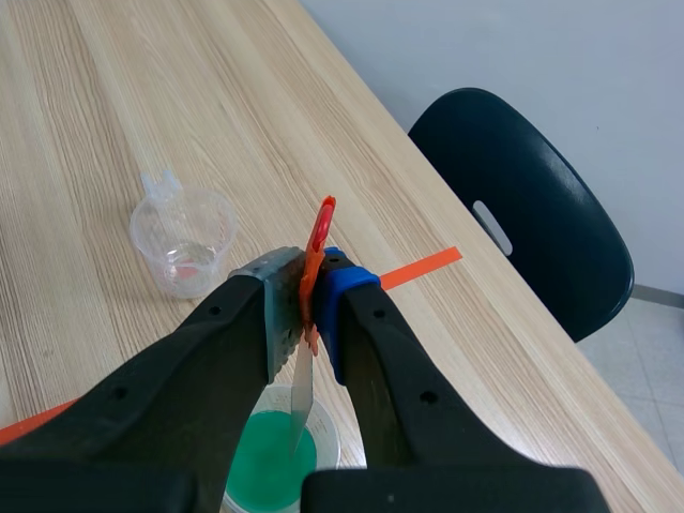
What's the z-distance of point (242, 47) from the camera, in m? I'd say 0.686 m.
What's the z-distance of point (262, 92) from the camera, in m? I'd say 0.637 m.
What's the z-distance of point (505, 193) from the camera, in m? I'd say 0.643 m.
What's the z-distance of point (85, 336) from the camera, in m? I'd say 0.394 m.
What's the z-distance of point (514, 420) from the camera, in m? I'd say 0.447 m.
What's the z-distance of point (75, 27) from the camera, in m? I'd say 0.617 m.
